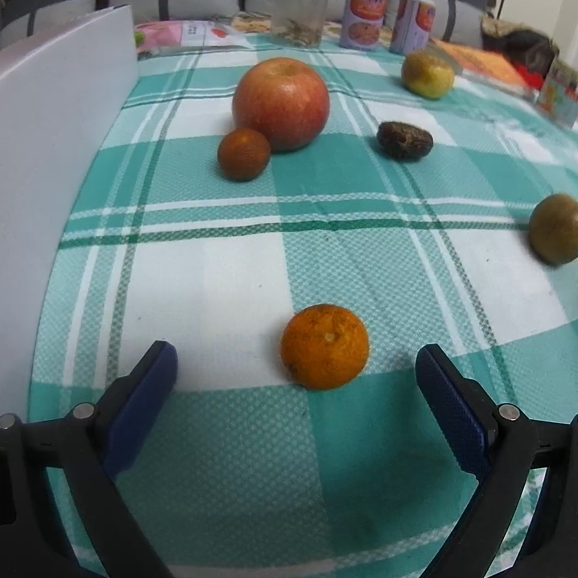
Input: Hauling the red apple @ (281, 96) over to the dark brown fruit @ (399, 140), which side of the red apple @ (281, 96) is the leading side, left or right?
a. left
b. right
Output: b.
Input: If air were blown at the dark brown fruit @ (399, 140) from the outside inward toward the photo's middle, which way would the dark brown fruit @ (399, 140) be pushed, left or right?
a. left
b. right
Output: a.
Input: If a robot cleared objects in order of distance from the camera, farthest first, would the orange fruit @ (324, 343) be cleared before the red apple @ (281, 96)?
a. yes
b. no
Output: b.
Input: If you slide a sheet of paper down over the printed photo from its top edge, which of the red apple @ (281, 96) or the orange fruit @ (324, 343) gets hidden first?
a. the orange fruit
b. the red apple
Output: b.
